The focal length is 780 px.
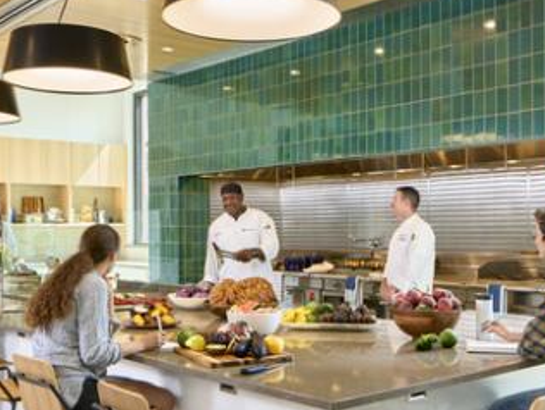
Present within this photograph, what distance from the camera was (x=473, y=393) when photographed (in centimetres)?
288

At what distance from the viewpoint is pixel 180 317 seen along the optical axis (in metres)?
3.90

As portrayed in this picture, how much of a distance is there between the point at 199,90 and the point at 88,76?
419 centimetres

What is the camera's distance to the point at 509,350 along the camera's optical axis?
282cm

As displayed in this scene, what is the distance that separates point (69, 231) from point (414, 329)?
8978 millimetres

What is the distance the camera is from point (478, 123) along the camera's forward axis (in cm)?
548

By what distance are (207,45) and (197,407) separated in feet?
14.0

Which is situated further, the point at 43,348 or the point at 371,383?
the point at 43,348

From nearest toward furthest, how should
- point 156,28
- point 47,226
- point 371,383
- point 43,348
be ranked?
point 371,383 < point 43,348 < point 156,28 < point 47,226

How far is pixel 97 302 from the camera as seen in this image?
3.00m

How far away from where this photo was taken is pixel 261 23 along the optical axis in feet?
10.6

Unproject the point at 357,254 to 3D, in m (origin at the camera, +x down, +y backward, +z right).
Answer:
(0.45, -7.02, 0.77)

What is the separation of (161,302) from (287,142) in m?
3.55

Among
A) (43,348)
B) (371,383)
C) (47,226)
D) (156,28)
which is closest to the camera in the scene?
(371,383)

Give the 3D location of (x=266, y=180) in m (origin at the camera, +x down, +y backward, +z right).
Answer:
(-0.25, -8.05, -0.05)

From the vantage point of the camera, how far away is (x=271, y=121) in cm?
752

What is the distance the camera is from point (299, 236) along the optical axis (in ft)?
25.2

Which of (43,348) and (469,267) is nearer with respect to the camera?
(43,348)

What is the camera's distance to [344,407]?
2.15 metres

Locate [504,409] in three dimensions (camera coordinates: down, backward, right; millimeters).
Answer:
(757, -2824, 858)

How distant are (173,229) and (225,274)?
2.73 m

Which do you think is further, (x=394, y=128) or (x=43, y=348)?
(x=394, y=128)

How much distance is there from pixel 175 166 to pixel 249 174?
1263 millimetres
